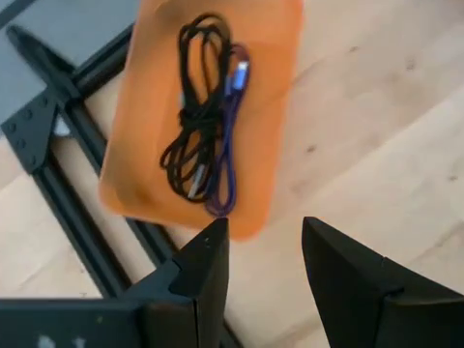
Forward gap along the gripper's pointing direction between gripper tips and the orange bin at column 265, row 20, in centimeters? Around 22.9 cm to go.
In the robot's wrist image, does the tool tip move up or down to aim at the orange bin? I'd say up.
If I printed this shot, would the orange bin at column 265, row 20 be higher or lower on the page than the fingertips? In the shot, the orange bin at column 265, row 20 appears higher than the fingertips.
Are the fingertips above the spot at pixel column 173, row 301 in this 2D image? Yes.
